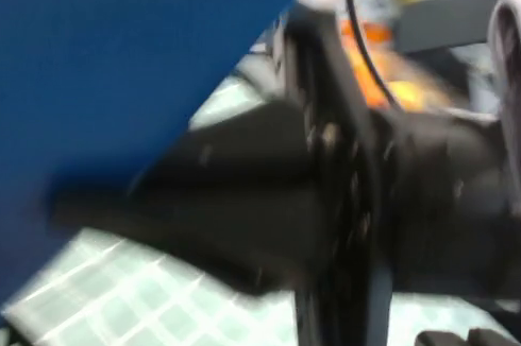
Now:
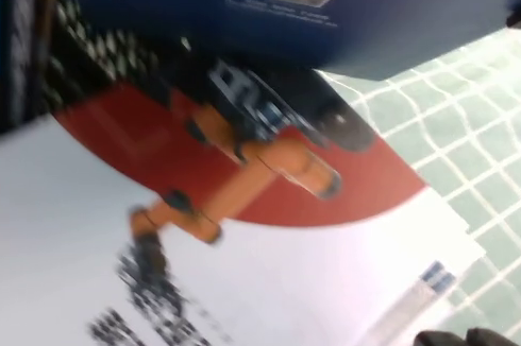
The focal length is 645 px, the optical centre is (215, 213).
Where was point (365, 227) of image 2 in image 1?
out of view
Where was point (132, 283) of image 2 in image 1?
out of view
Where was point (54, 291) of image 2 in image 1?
out of view
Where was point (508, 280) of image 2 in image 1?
out of view
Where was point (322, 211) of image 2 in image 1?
out of view
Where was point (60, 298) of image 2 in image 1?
out of view
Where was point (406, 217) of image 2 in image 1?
out of view
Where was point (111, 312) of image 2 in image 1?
out of view
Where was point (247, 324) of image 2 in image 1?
out of view
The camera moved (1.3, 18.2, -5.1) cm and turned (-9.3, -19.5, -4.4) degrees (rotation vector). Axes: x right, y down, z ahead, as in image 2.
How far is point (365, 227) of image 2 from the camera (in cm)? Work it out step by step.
Match in image 1: out of view, so can't triangulate
Depth ≈ 37.9 cm
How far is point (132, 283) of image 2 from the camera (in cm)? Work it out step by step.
Match in image 1: out of view, so can't triangulate
Depth ≈ 33.2 cm
